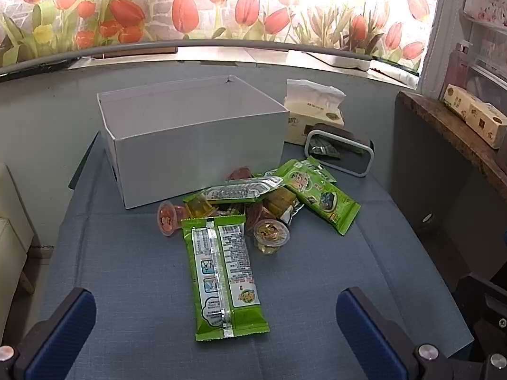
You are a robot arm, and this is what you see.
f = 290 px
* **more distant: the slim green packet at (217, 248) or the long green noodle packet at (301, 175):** the long green noodle packet
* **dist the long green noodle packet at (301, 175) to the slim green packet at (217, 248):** 0.217 meters
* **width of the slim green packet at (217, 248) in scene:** 0.067 meters
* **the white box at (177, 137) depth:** 0.389 meters
